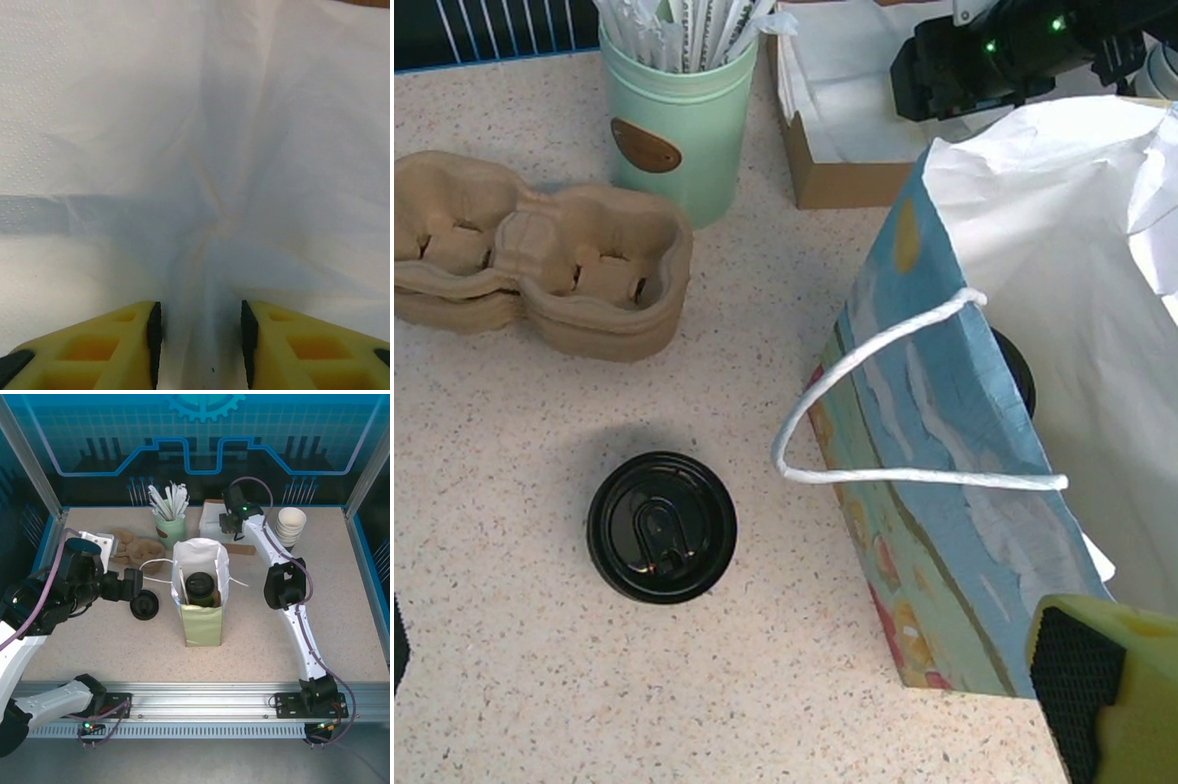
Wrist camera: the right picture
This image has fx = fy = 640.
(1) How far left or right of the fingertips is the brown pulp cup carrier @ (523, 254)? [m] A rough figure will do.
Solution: 0.12 m to the left
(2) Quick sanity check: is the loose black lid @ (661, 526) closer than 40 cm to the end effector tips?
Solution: yes
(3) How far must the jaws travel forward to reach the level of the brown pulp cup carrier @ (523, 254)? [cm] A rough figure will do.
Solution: 33 cm
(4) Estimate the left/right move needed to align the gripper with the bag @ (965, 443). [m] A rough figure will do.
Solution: 0.09 m to the right
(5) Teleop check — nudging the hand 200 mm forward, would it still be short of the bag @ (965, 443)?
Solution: no
